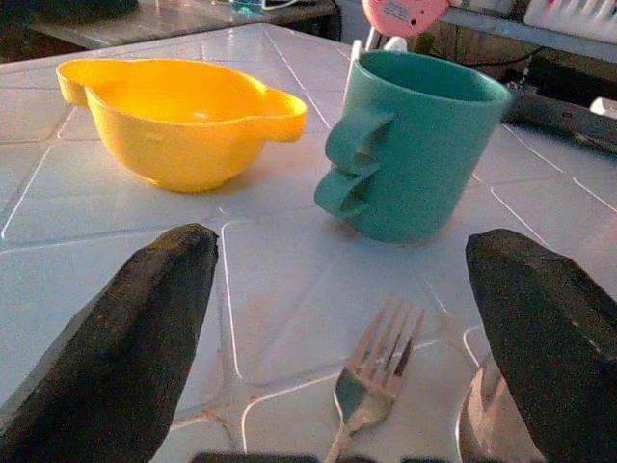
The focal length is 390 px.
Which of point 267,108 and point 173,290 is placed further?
point 267,108

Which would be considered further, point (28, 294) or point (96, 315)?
point (28, 294)

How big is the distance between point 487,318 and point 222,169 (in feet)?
0.54

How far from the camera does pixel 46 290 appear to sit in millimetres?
166

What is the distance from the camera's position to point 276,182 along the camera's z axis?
0.864 ft

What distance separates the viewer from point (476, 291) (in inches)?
3.84

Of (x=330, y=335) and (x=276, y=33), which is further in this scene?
(x=276, y=33)

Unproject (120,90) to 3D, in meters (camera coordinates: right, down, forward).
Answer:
(-0.120, -0.085, 0.248)

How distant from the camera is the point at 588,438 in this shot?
0.06 meters

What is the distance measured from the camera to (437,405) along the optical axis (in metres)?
0.15

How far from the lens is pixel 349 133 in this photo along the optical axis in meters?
0.17

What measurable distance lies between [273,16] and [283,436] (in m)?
0.77

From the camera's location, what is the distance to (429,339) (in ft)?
0.58

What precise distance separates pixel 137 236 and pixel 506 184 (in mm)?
281

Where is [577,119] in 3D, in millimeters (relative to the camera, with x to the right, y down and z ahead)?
(275, -107, 398)

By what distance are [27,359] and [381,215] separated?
0.534 feet

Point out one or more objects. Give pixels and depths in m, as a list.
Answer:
- fork (371, 387): 0.151 m

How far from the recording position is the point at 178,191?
9.31 inches
